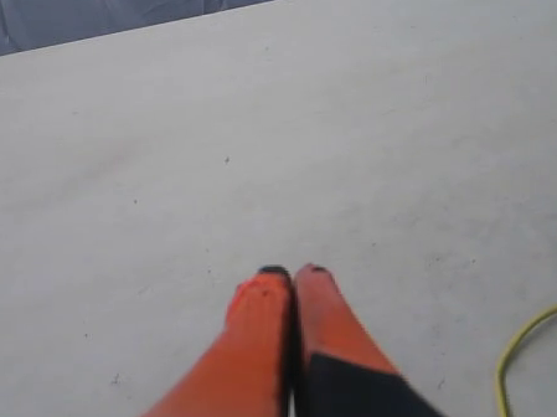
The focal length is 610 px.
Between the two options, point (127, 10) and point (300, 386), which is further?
point (127, 10)

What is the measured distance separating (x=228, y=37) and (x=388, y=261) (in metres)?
0.323

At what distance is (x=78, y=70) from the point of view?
2.059ft

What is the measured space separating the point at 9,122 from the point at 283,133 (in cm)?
26.3

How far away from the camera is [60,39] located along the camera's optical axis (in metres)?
0.787

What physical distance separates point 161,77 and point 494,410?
1.379ft

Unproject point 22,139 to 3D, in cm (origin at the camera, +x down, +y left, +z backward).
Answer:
(-6.4, 23.5, -56.6)

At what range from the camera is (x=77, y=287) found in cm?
46.0

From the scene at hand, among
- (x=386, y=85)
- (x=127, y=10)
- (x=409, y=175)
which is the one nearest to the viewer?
(x=409, y=175)

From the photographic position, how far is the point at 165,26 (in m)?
0.666

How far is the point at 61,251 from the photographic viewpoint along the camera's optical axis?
48.1 centimetres

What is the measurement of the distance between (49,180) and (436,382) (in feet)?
1.151

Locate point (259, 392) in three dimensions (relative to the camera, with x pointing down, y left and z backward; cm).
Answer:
(2.2, 0.2, -7.6)

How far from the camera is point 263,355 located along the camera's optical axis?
0.279 feet

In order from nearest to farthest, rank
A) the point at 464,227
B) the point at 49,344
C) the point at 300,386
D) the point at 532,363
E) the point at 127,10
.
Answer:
the point at 300,386, the point at 532,363, the point at 49,344, the point at 464,227, the point at 127,10

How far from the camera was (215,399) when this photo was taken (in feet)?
0.244

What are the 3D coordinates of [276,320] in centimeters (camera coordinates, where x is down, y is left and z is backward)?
(1.7, 0.0, -9.4)

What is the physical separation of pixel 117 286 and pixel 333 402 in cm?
40.3

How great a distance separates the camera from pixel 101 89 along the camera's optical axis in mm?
604

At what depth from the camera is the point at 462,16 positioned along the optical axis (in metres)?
0.634

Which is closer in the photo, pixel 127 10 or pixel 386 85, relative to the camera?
pixel 386 85

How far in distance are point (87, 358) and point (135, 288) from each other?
0.185 ft

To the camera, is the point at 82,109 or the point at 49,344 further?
the point at 82,109
